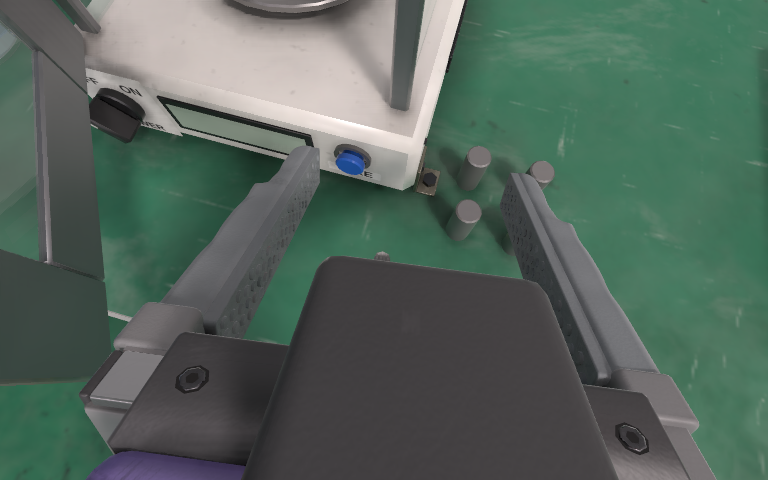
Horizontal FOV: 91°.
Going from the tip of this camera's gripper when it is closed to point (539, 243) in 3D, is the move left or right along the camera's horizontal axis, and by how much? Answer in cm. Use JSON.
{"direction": "right", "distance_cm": 3.7}

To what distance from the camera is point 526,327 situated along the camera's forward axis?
1.72 inches

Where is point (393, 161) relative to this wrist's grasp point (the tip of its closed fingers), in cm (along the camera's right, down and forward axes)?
(-0.5, -3.0, 11.1)

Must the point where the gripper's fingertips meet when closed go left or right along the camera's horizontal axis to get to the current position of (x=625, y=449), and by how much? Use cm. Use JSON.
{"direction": "right", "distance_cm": 2.3}

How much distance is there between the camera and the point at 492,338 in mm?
42

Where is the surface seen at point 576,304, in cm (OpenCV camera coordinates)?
(4.9, 1.6, 9.6)

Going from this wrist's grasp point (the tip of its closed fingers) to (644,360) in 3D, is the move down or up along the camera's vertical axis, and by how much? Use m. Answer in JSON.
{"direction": "down", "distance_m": 0.054}

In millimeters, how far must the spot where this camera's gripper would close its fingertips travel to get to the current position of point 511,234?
49

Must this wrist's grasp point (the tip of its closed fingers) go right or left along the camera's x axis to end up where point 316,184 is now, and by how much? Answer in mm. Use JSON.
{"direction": "left", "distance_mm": 41}

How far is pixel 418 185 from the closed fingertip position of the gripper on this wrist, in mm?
174

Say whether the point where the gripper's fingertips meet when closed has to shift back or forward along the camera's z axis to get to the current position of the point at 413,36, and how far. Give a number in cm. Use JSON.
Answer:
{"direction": "forward", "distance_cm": 3.7}

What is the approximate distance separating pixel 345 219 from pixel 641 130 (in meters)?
0.30

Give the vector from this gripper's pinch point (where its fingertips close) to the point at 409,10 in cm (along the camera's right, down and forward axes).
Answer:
(0.1, -8.7, 2.3)

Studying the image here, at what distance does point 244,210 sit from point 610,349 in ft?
0.34

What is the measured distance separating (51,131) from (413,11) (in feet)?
0.67

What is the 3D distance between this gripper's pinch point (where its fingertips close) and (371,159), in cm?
12.3

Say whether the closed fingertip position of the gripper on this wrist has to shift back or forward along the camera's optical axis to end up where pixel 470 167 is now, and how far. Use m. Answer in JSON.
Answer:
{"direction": "forward", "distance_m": 0.138}

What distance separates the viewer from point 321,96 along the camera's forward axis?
0.27 meters

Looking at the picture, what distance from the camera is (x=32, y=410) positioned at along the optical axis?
3.304 feet

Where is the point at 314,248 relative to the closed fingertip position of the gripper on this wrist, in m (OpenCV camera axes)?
(-0.071, 0.035, 0.153)
